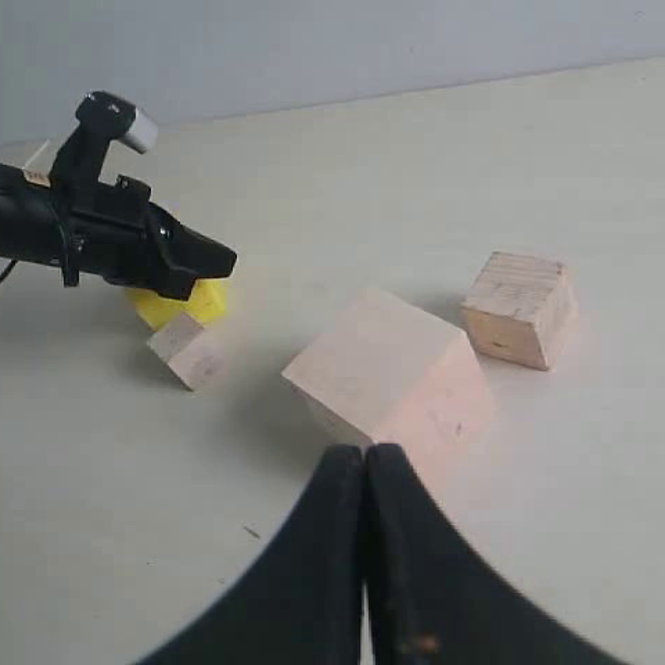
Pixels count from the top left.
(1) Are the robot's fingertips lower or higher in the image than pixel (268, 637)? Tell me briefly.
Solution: The robot's fingertips are higher in the image.
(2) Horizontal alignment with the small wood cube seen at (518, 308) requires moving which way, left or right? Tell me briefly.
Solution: I'm going with right.
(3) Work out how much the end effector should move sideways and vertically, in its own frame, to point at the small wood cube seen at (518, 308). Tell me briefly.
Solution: The gripper should go 3.9 inches right and 2.7 inches down.
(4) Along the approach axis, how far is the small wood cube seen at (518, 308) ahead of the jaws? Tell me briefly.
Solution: Around 10.9 inches forward.
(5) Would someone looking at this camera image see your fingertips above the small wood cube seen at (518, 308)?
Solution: No.
